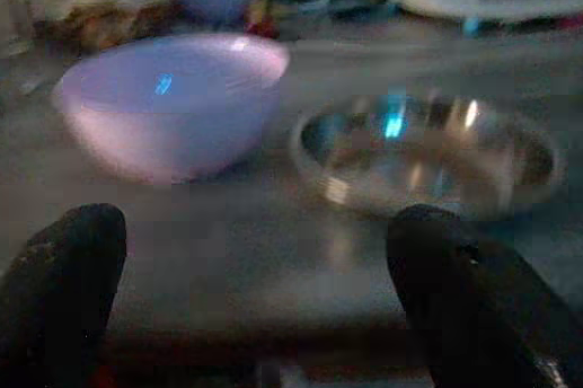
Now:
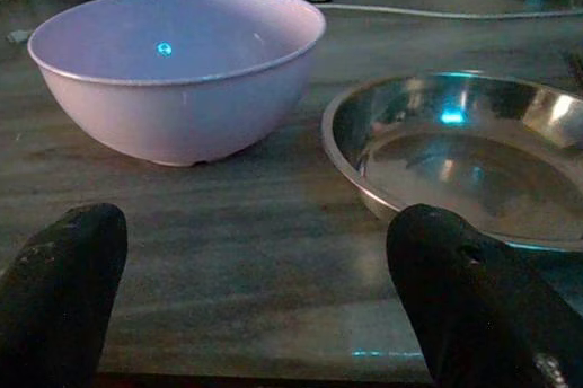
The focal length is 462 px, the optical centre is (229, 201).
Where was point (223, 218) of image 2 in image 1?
[217, 218]
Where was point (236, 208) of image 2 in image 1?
[226, 210]
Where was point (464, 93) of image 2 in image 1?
[402, 110]
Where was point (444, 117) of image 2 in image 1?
[387, 131]
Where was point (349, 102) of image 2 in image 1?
[310, 122]
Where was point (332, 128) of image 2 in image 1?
[298, 143]
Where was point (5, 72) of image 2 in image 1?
[20, 117]
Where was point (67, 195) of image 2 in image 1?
hidden
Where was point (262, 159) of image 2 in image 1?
[245, 173]
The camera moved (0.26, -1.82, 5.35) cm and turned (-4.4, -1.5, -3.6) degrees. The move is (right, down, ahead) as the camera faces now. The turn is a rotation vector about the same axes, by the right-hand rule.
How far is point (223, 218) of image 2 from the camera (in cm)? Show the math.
Same point in image 1: (217, 218)
Lens distortion: small
Without the rotation = (217, 218) rotated by (4.4, 1.5, 3.6) degrees = (229, 182)
Disparity in y = 182 - 218 = -36 px
Pixels from centre = 182 - 201 = -19 px
Depth = (focal length × move down - pixels from centre × move ahead) / disparity = (462 × (-1.82) - (-19) × 5.35) / (-36) = (-840.84 - (-101.65)) / (-36) = -739.19 / (-36) = 20.5 cm
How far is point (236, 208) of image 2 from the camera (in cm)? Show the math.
Same point in image 1: (226, 210)
Lens distortion: small
Without the rotation = (226, 210) rotated by (4.4, 1.5, 3.6) degrees = (239, 175)
Disparity in y = 175 - 208 = -33 px
Pixels from centre = 175 - 201 = -26 px
Depth = (focal length × move down - pixels from centre × move ahead) / disparity = (462 × (-1.82) - (-26) × 5.35) / (-33) = (-840.84 - (-139.1)) / (-33) = -701.74 / (-33) = 21.3 cm
